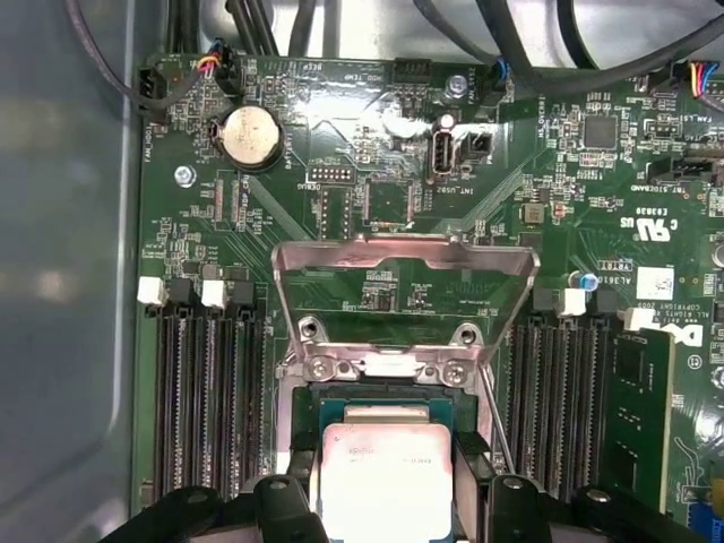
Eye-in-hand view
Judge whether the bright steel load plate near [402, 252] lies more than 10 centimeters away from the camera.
Yes
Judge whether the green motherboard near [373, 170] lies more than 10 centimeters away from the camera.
Yes
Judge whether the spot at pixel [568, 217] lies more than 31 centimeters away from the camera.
No
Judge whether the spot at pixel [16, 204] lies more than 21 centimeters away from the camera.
No
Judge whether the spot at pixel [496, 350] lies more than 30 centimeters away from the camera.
No
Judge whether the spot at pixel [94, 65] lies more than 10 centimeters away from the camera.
Yes
